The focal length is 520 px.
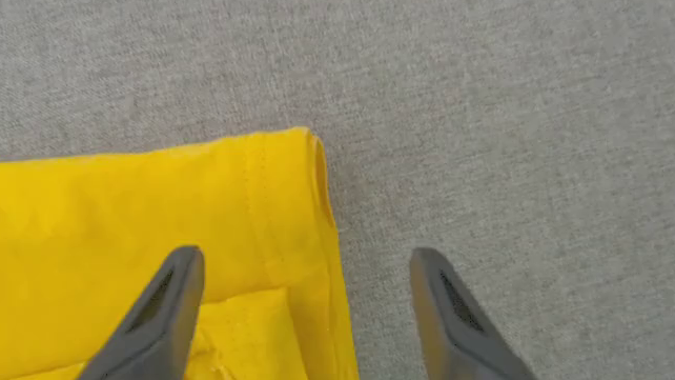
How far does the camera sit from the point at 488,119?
0.524ft

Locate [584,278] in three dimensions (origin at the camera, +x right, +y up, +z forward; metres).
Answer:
(0.072, -0.026, 0.155)

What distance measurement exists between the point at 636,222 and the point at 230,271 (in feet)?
0.390

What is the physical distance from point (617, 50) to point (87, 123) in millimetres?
166

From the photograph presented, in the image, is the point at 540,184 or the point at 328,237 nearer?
the point at 328,237

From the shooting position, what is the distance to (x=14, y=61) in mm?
160

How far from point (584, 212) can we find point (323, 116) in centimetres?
8.2

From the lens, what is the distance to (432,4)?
6.53 inches

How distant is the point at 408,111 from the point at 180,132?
0.070 m

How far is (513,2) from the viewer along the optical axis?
167 millimetres

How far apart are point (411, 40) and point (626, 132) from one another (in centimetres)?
7.0

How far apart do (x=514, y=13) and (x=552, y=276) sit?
8.2cm

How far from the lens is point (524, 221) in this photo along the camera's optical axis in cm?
15.6

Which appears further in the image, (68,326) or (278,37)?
(278,37)

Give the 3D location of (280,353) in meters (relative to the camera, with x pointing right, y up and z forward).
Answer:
(-0.015, -0.042, 0.132)

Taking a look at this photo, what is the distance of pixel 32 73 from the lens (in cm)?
16.0

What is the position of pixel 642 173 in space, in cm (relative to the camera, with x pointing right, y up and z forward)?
(9.1, 0.5, 15.8)

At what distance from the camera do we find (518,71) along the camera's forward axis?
0.532 feet

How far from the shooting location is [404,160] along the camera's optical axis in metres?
0.158

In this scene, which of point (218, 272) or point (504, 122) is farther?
point (504, 122)

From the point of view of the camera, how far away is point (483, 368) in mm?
77
